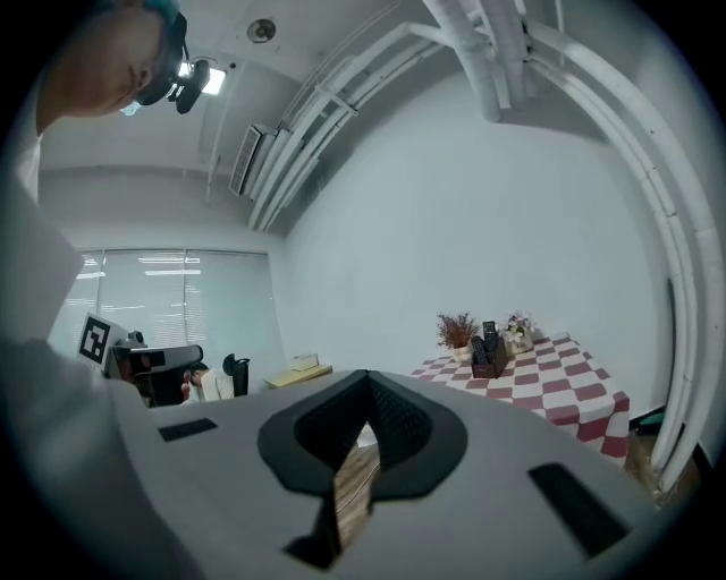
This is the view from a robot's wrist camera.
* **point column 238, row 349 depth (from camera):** 1.63 meters
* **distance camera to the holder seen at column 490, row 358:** 0.55 meters
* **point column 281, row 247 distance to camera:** 2.31 meters
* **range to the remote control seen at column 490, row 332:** 0.58 meters
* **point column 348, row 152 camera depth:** 1.42 meters
